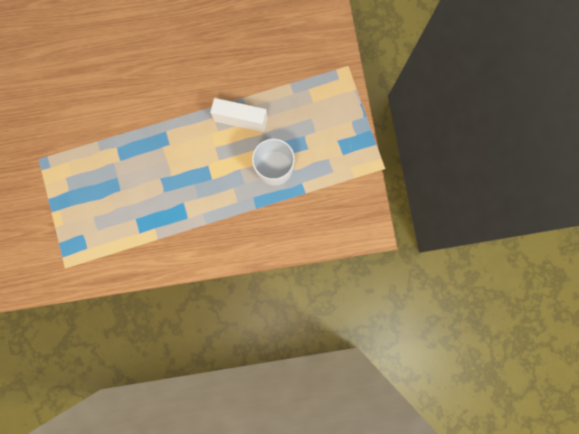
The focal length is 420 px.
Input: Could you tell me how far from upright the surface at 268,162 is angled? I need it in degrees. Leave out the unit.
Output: 90
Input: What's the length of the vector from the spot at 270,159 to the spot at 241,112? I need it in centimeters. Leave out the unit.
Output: 9.9
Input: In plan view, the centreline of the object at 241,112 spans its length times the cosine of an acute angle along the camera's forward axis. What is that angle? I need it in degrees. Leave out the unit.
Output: 77
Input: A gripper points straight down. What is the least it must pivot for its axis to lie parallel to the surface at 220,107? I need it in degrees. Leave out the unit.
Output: 90
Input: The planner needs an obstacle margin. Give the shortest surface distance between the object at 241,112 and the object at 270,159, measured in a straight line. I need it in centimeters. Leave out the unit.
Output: 3.8
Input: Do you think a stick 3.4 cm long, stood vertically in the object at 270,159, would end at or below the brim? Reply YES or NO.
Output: YES.
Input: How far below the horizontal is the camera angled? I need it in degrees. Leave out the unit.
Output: 82
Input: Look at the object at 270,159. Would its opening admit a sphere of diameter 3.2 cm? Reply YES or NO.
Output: YES.
